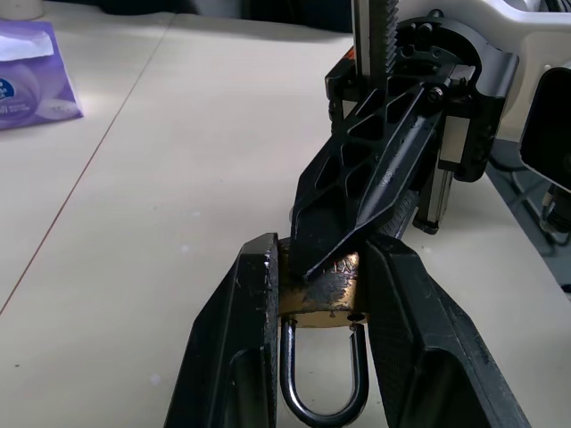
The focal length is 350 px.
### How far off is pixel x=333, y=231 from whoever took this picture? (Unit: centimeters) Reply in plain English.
Close to 8.9 centimetres.

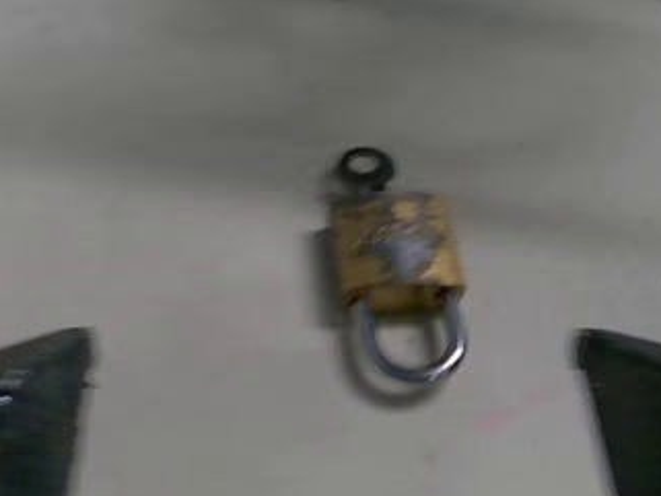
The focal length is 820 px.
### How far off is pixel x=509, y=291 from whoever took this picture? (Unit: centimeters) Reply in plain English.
Close to 15.9 centimetres.

